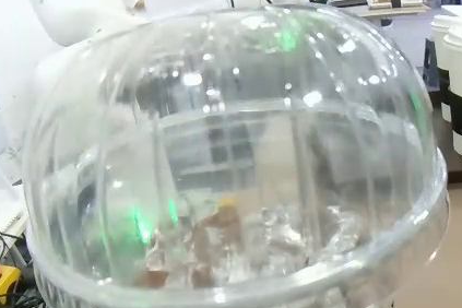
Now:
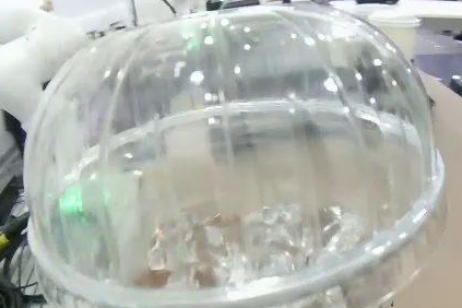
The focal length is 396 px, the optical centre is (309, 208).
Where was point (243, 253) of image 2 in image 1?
moved
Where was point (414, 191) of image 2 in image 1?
moved
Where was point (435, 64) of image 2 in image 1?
out of view
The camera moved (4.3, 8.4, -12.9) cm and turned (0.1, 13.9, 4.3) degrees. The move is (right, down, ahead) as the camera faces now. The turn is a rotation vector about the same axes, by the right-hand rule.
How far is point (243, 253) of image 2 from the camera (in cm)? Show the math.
In image 1: it moved, so can't triangulate
Depth by eye ≈ 7.7 cm
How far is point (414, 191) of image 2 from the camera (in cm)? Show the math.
In image 1: it moved, so can't triangulate
Depth by eye ≈ 8.6 cm
